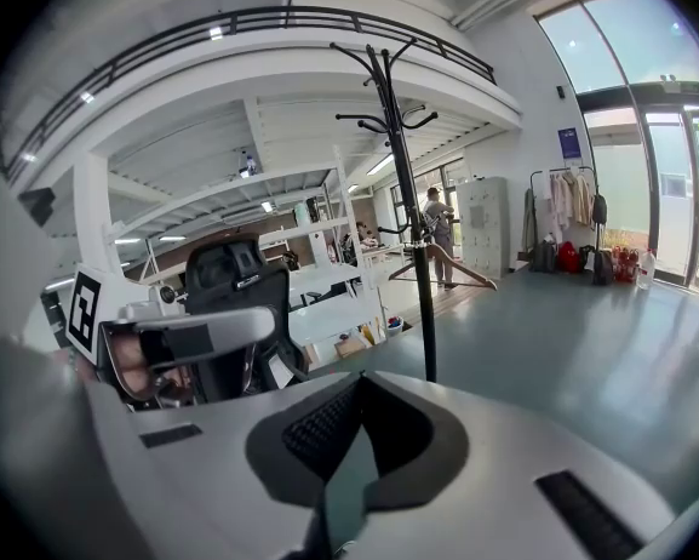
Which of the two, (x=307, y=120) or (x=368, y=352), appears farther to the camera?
(x=307, y=120)

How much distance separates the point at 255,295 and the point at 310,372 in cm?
110.8

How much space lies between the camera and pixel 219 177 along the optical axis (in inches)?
102.35

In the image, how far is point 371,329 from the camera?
164.0cm

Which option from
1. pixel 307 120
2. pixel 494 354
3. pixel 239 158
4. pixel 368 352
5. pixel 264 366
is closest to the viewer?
pixel 264 366

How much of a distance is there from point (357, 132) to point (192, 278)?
330.9cm

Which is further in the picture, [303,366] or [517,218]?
[517,218]

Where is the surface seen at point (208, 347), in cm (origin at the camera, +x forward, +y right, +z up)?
(10.4, -9.6, -4.5)

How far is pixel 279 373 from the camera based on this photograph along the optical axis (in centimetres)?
74.8

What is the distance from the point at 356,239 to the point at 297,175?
2.268 feet

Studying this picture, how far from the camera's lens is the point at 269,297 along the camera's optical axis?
2.535ft

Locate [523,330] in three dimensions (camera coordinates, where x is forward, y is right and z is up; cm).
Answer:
(118.5, 152.5, -43.5)

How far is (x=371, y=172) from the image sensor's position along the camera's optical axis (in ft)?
12.788

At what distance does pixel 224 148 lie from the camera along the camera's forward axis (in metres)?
1.998

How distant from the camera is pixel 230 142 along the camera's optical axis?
1.924 meters

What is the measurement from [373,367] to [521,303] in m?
1.776

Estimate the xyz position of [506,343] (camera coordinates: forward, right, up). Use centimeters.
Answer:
(114.2, 127.0, -51.2)

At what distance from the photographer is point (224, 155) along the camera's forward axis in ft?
7.091

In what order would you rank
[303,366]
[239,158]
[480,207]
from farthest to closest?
[480,207], [239,158], [303,366]

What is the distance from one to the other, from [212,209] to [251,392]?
1637mm

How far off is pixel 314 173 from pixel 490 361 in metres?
1.997

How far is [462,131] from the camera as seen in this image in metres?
2.645

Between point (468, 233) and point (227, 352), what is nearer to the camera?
point (227, 352)
